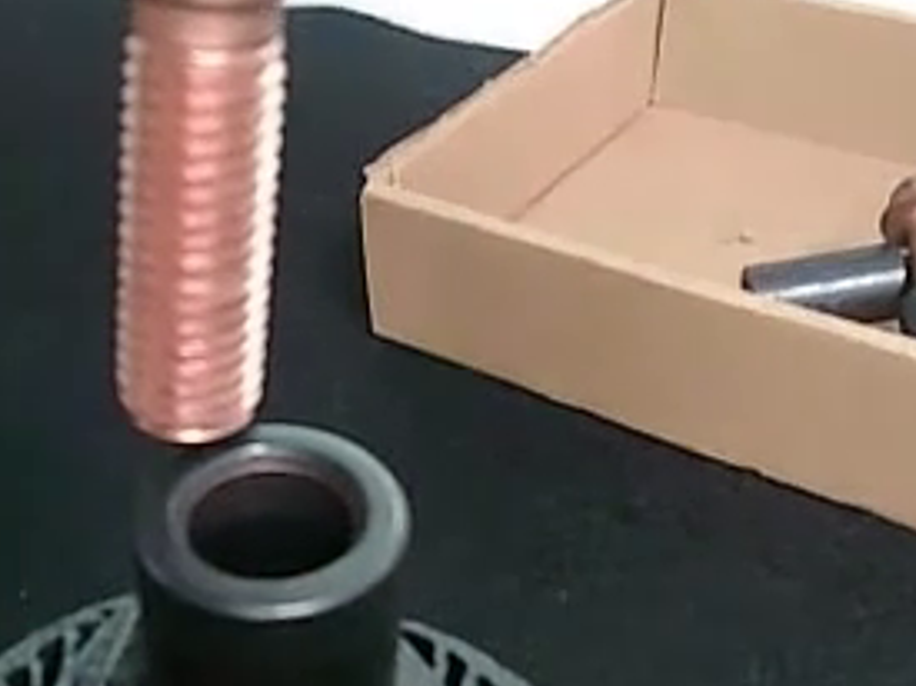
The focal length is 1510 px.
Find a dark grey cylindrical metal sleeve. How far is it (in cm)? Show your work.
Location: (271, 541)
Edge pixels: (144, 671), (394, 671)
Apparent size = 394 - 144 = 250 px
Real size ≈ 1.8 cm
Depth = focal length * real size / apparent size = 1510 * 1.8 / 250 = 10.9 cm
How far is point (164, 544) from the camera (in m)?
0.105
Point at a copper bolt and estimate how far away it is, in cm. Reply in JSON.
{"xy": [198, 124], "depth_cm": 8.1}
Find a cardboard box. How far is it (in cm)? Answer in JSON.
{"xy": [634, 141], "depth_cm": 43.5}
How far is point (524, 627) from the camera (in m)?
0.283
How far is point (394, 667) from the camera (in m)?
0.115
